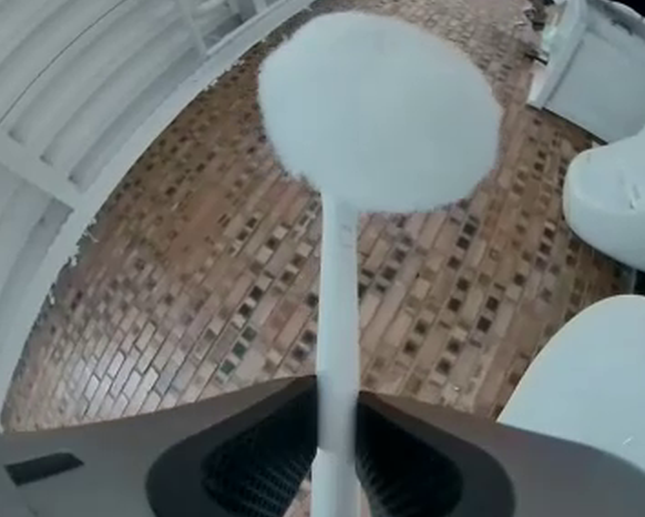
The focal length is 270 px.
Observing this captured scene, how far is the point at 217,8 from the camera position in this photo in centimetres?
148.1

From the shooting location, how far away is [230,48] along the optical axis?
1.423 meters

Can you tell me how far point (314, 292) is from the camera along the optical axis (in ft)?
3.084

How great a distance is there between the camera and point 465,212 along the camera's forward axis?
3.100 feet

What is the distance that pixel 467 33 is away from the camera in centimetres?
127.5

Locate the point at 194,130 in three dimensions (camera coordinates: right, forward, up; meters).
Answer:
(-0.680, 1.290, 0.664)

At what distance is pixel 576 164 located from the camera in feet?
2.422

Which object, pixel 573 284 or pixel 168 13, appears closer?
pixel 573 284

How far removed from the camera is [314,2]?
159.8 centimetres

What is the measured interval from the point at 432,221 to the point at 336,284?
93.5cm

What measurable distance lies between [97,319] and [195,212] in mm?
666

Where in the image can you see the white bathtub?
[609,383]

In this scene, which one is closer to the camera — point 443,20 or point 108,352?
point 108,352

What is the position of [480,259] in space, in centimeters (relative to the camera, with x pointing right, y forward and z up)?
(55.9, 88.5, -0.7)

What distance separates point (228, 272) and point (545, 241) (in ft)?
4.000

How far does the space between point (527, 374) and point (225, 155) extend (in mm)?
1454

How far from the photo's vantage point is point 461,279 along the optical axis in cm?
87.5

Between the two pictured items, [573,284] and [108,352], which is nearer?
[573,284]
